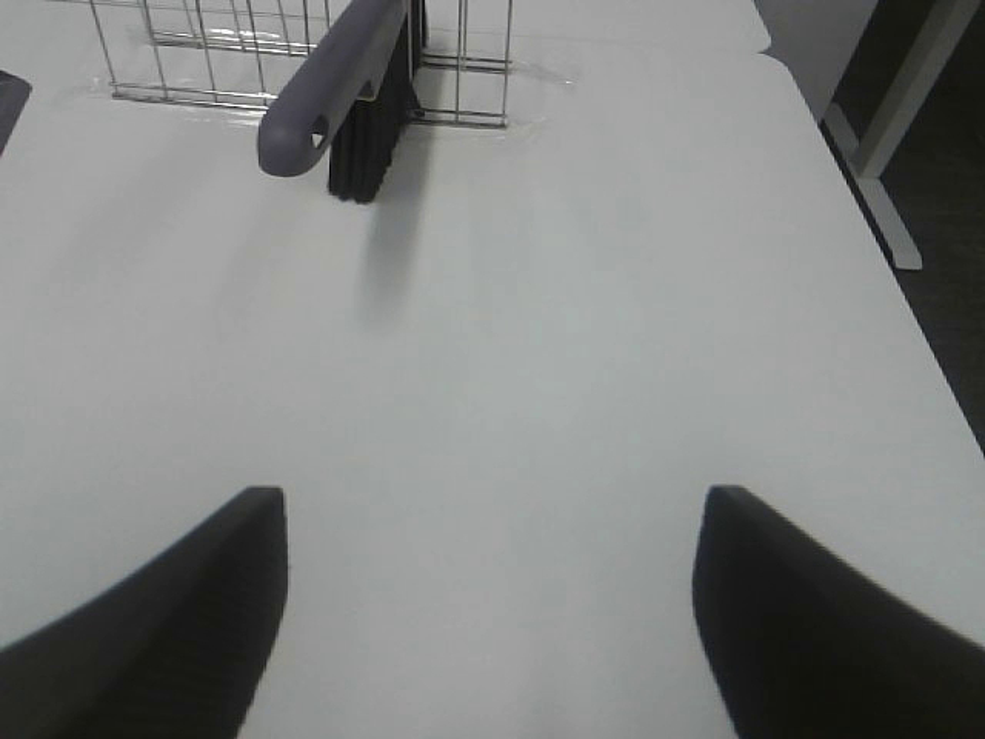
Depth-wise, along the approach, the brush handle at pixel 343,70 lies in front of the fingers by 0.31 meters.
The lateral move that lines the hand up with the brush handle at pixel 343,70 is 0.07 meters to the left.
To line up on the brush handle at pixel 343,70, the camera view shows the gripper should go up.
